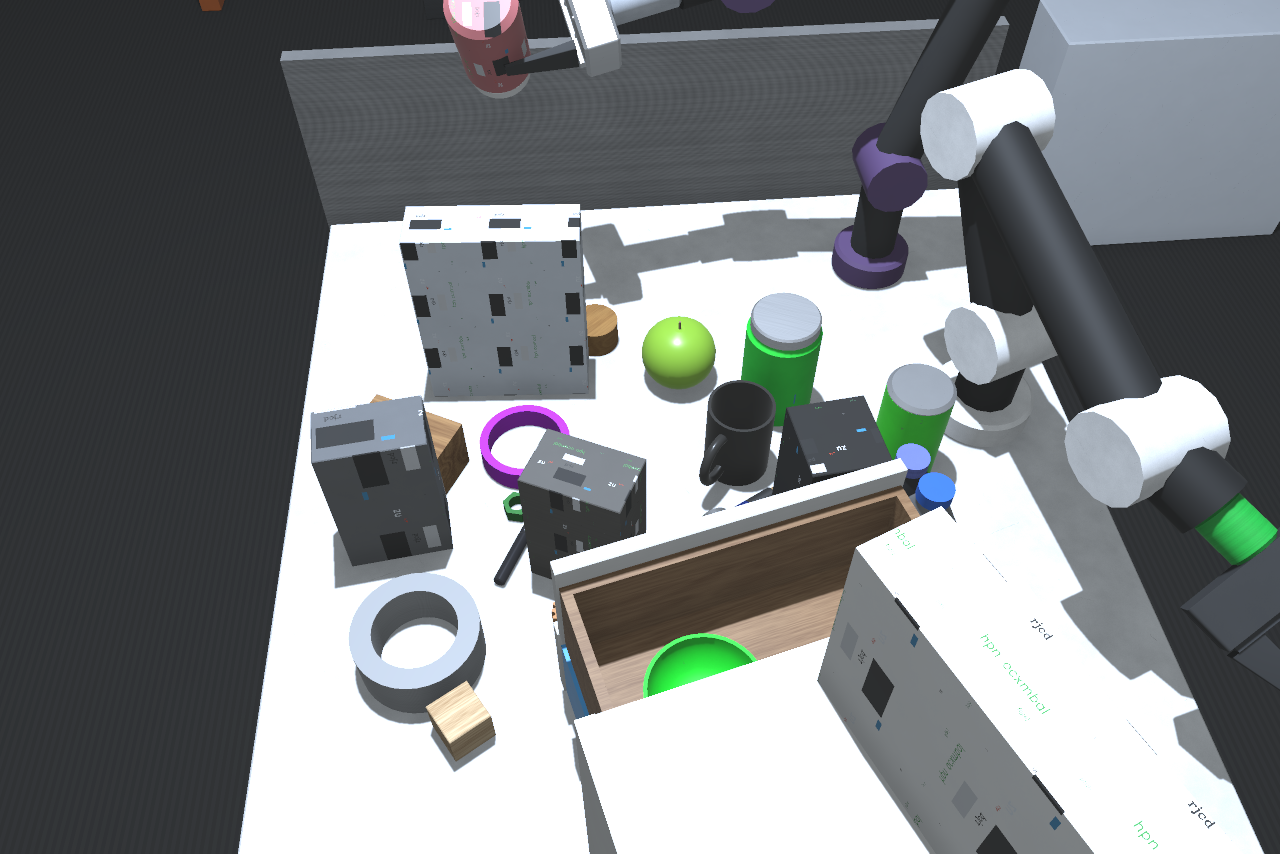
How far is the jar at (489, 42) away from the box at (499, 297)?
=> approx. 0.237 m
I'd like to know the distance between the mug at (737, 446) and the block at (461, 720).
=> approx. 0.365 m
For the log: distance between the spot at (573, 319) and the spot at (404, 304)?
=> approx. 0.280 m
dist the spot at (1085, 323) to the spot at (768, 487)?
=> approx. 0.343 m
